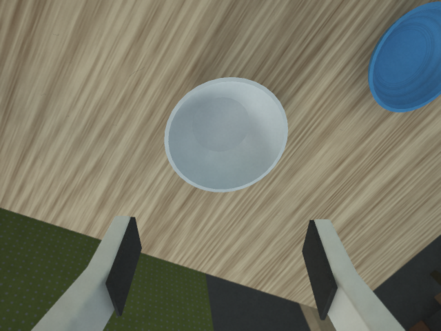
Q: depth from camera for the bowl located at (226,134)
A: Roughly 10.1 in.
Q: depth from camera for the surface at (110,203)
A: Roughly 10.9 in.
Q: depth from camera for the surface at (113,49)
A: Roughly 8.3 in.
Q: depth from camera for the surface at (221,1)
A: Roughly 8.2 in.
